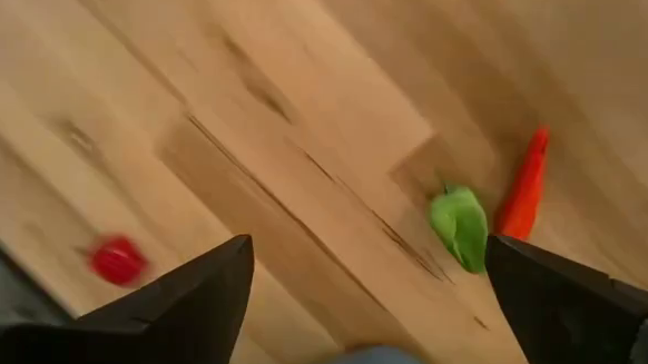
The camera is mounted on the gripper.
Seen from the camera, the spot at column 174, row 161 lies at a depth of 22.1 cm.
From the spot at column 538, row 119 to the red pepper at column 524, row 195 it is 3.3 cm.
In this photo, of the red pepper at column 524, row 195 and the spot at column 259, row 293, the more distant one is the spot at column 259, row 293.
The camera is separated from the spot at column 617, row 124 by 14.2 cm.
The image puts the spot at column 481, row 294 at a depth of 18.6 cm.
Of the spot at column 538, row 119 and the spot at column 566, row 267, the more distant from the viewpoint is the spot at column 538, row 119.
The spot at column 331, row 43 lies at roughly 17.0 cm from the camera.
